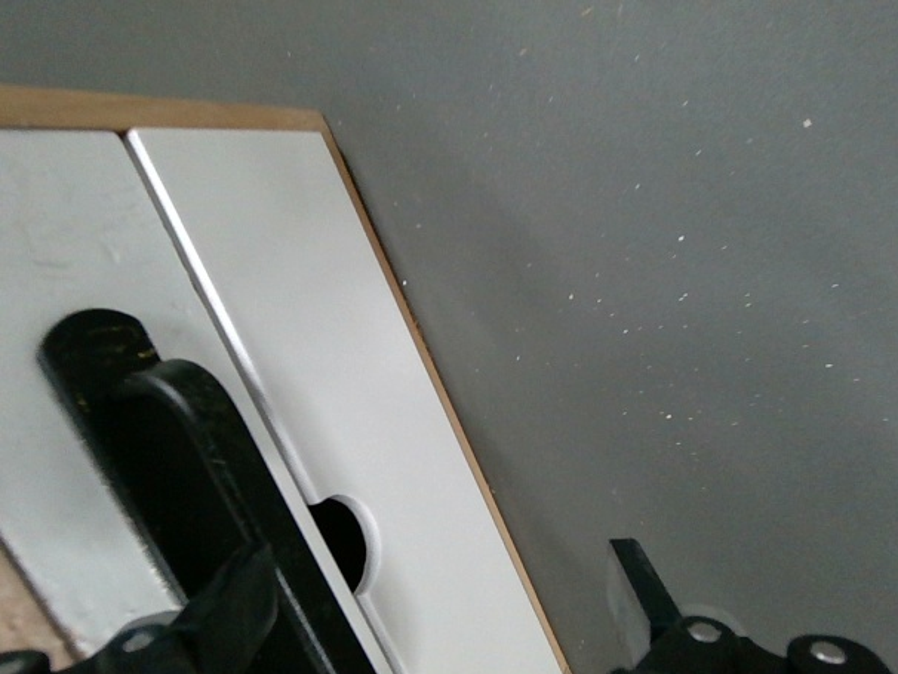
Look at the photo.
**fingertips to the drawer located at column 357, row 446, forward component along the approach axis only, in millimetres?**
68 mm

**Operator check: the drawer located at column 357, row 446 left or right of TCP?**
left

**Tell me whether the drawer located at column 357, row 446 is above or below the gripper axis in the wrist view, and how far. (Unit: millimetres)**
up by 22 mm

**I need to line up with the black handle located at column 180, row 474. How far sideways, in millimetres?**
left by 70 mm

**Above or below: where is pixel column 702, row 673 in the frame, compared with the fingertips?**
below

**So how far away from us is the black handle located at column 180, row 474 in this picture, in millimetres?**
154 mm

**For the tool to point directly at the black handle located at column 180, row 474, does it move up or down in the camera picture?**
up

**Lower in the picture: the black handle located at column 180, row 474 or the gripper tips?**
the gripper tips

